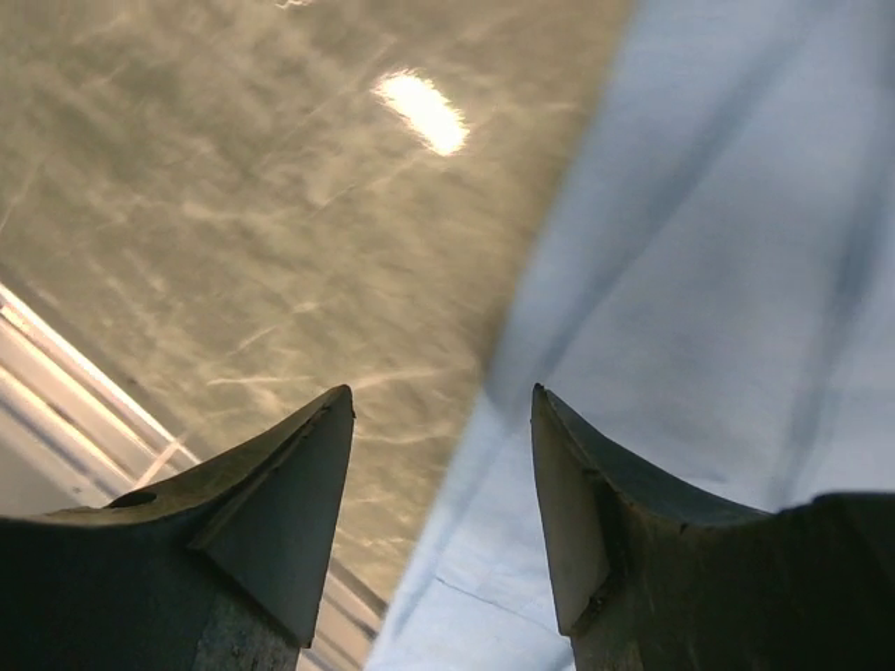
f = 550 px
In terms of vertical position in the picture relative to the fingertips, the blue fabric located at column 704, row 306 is further up.
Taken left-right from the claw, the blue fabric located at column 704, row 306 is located 3.1 in right.
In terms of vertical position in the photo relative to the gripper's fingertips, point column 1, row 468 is further down.
